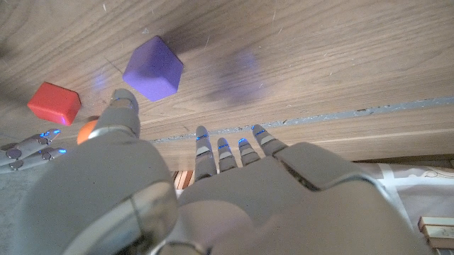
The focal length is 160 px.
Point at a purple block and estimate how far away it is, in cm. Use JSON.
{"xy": [152, 74], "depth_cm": 15.5}
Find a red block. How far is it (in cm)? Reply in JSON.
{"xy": [54, 103], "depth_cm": 23.3}
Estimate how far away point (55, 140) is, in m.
0.445
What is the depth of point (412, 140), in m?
0.305
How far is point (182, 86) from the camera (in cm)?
22.3
